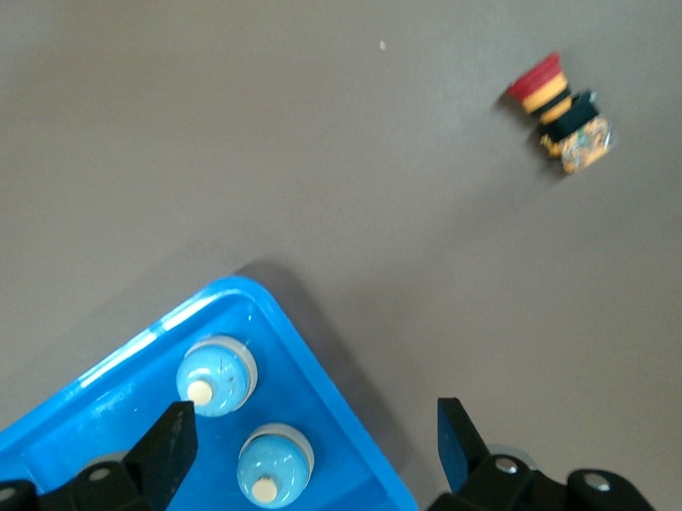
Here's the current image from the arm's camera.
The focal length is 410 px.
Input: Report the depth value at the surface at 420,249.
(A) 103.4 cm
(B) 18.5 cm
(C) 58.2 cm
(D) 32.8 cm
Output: (D)
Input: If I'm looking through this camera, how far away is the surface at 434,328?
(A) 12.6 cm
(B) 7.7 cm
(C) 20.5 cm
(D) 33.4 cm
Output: (D)
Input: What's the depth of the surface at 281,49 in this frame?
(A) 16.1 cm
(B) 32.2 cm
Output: (B)
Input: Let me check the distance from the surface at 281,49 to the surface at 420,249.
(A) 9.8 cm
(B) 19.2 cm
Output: (B)
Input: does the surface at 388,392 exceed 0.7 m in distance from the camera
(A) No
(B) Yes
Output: (A)
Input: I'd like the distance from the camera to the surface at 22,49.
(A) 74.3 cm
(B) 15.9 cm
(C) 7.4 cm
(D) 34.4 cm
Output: (D)
